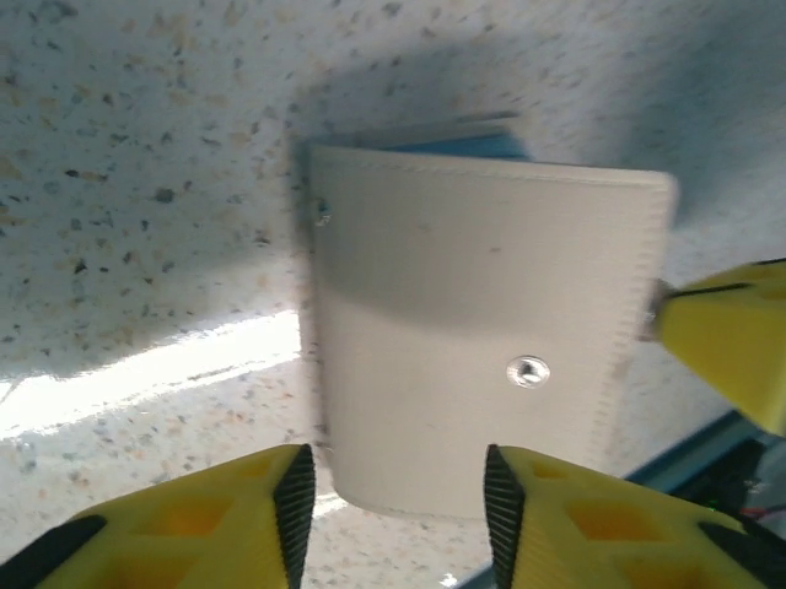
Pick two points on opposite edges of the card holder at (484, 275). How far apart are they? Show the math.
Actual size: about 8.1 cm
Opposite edges: (317, 326), (641, 311)
Size in pixels = sqrt((641 - 317)^2 + (326 - 311)^2) = 324 px
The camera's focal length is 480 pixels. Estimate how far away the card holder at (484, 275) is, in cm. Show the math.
Depth = focal length * actual size / size in pixels = 480 * 8.1 / 324 = 12.0 cm
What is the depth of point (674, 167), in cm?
20.3
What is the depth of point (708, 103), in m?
0.201
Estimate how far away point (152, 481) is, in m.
0.125
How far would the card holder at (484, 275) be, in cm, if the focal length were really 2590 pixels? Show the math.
Depth = focal length * actual size / size in pixels = 2590 * 8.1 / 324 = 64.8 cm
